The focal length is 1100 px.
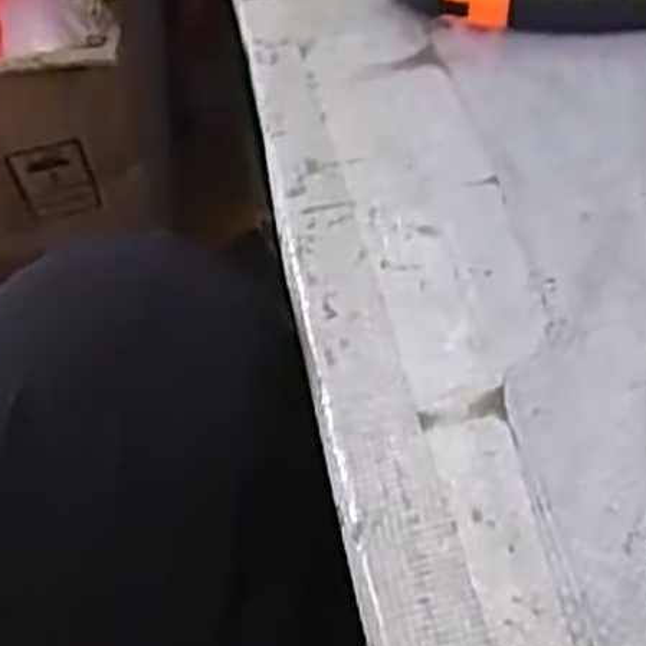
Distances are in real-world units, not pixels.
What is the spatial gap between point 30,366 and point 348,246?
10.2 centimetres

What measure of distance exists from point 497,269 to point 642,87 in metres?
0.097

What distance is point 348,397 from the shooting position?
308 millimetres

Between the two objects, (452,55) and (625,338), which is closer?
(625,338)

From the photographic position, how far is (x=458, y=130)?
364mm

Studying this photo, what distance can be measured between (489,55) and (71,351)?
6.99 inches

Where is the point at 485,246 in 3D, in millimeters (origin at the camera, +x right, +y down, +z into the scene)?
(50, -23, 337)

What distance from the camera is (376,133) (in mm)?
366

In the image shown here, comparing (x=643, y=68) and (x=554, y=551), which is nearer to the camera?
(x=554, y=551)

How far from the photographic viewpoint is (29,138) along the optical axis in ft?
1.911

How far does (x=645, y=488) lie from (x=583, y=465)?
0.017 meters

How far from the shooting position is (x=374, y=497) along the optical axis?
0.292m

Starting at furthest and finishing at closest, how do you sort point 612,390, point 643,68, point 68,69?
1. point 68,69
2. point 643,68
3. point 612,390

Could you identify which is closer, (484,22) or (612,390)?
(612,390)

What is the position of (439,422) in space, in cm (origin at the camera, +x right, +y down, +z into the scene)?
(3.2, 2.7, 30.2)

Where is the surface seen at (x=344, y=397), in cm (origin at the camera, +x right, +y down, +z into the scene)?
(0.6, 2.1, 30.9)

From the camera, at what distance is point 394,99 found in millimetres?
376

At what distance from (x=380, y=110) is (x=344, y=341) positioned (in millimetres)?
95

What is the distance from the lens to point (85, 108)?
570mm

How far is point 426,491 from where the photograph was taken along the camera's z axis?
0.292 metres

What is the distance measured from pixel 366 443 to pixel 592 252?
0.317 ft

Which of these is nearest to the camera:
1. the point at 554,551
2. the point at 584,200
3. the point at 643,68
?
the point at 554,551

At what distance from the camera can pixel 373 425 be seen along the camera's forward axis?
0.303m
